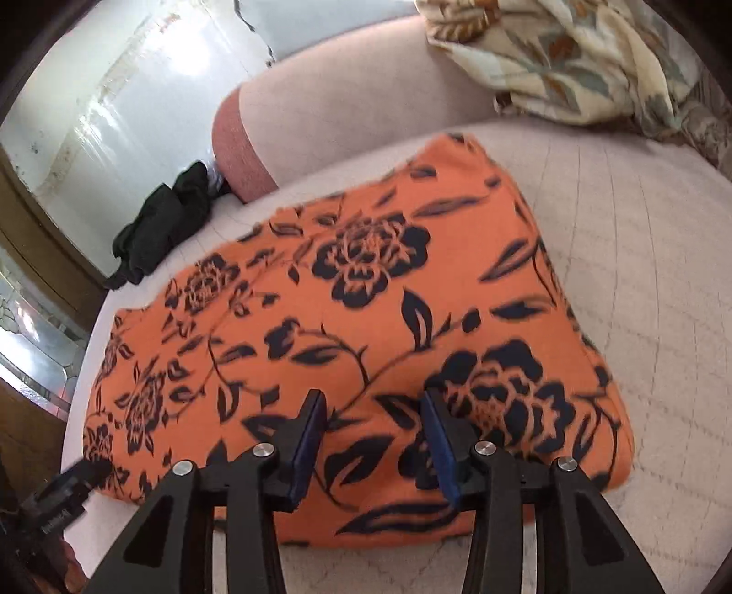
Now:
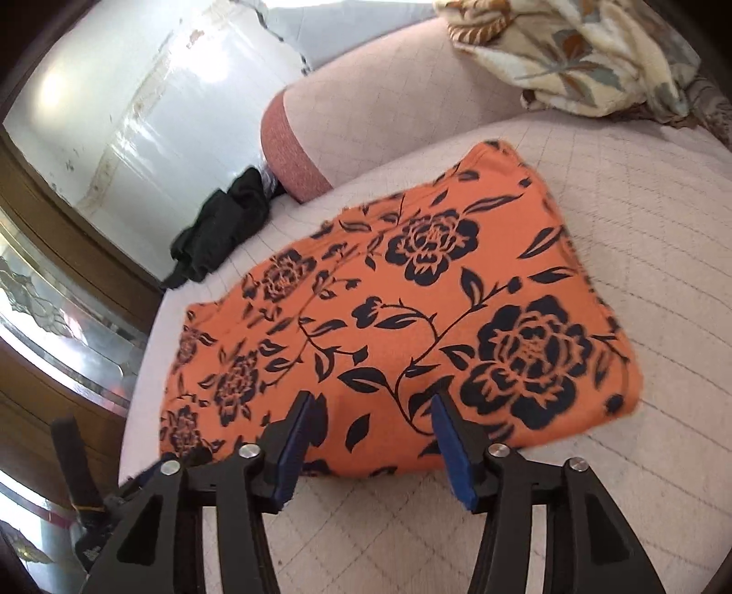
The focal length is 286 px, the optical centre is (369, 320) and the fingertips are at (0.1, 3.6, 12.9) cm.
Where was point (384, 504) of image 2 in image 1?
[301, 573]
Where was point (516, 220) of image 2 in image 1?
[478, 228]
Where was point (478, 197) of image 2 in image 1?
[431, 198]
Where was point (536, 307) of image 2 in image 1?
[498, 356]
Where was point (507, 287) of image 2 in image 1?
[462, 323]
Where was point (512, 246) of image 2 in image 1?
[471, 263]
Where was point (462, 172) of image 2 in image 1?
[416, 167]
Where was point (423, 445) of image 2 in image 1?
[341, 521]
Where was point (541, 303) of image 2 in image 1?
[505, 350]
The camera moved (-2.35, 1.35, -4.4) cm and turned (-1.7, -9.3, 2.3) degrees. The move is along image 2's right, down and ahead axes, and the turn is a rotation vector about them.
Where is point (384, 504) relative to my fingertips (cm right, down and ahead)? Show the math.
In image 1: (301, 573)
Lens distortion: too large to triangulate
Estimated depth ≈ 15.5 cm
Right of the camera ≈ 1.0 cm
Down from the camera ≈ 11.9 cm
From the fingertips = (right, down, depth) - fingertips = (1.0, 11.9, 15.5) - (0.1, 3.6, 12.9) = (0.9, 8.3, 2.6) cm
Between the fingers? no
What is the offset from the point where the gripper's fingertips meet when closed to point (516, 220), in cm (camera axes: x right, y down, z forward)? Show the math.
In image 1: (478, 228)
Lens distortion: too large to triangulate
Estimated depth ≈ 17.4 cm
Right of the camera ≈ 10.4 cm
Down from the camera ≈ -7.1 cm
From the fingertips = (right, down, depth) - fingertips = (10.4, -7.1, 17.4) - (0.1, 3.6, 12.9) = (10.3, -10.7, 4.5) cm
Between the fingers? no
